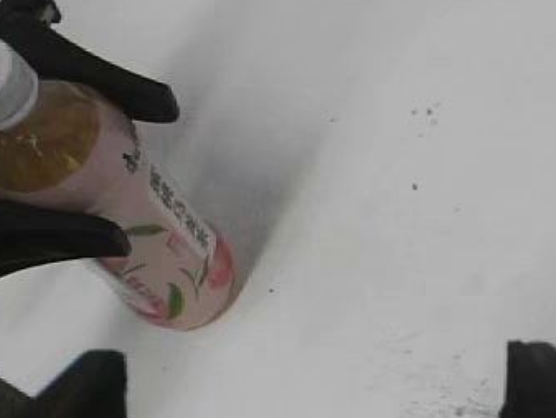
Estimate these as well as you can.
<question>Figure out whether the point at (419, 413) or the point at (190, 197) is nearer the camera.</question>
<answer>point at (419, 413)</answer>
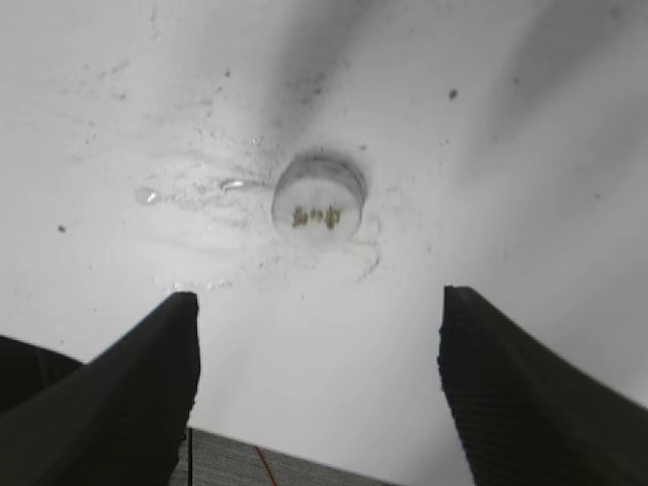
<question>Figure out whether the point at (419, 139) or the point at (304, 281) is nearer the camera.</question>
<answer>point at (419, 139)</answer>
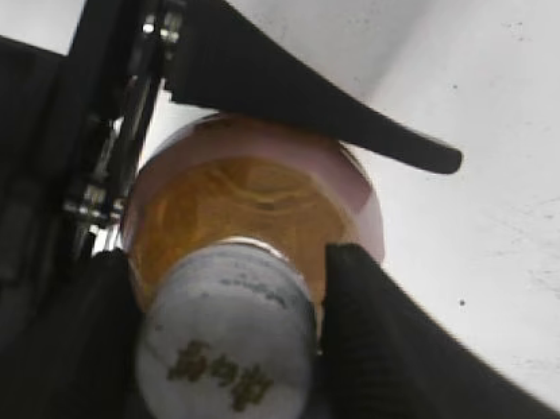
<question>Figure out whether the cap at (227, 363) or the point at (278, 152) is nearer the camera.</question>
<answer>cap at (227, 363)</answer>
